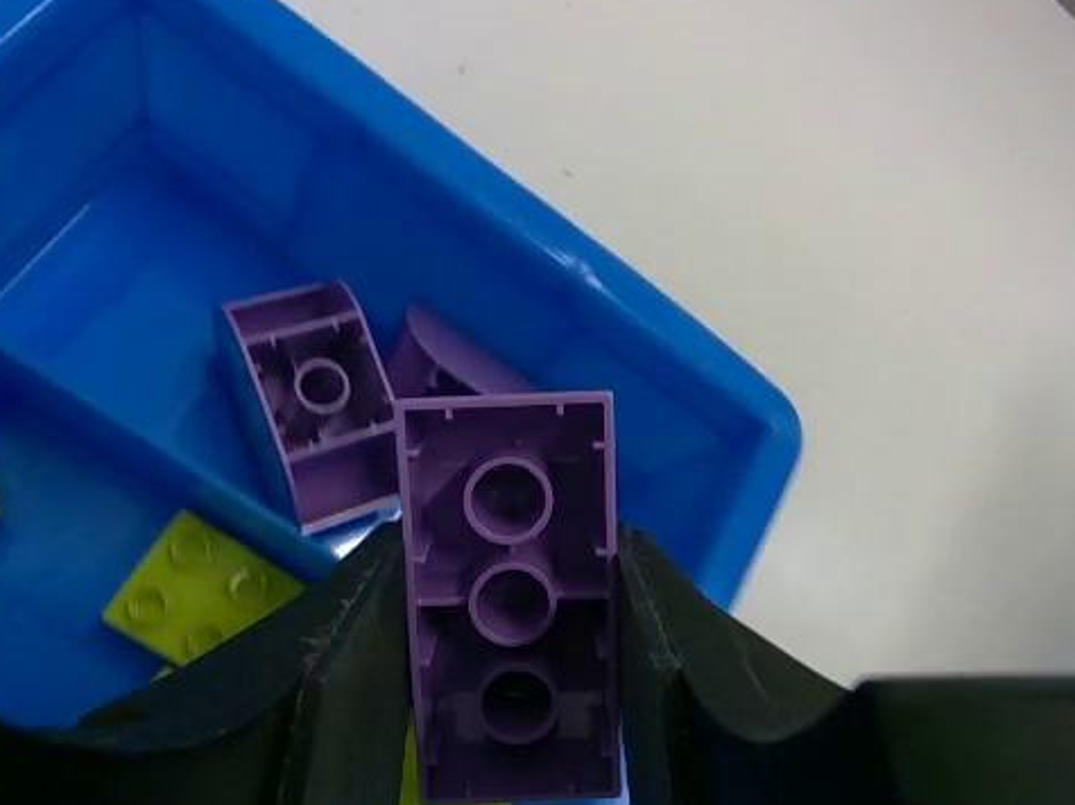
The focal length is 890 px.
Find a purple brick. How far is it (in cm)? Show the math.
Pixel: (510, 516)
Edge pixels: (505, 397), (516, 799)
Apparent span = sqrt((516 - 505)^2 + (799 - 397)^2) = 402 px
Physical span ≈ 6.2 cm
Depth = focal length * physical span / apparent span = 890 * 6.2 / 402 = 13.7 cm
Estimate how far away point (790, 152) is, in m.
0.353
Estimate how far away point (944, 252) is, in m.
0.372
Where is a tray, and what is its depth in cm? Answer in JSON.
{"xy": [127, 148], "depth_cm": 24.0}
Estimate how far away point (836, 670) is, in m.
0.305
